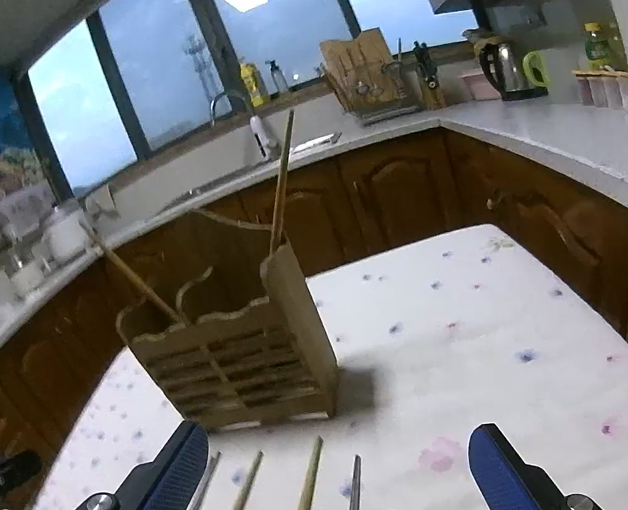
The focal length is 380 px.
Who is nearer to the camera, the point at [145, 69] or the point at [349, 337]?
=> point at [349, 337]
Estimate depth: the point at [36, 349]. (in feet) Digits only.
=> 3.4
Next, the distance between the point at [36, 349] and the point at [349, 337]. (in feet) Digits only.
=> 3.9
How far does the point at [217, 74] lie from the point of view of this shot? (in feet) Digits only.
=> 5.9
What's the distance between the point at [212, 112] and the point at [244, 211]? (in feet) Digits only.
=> 2.5
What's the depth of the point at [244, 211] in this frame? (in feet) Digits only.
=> 4.2
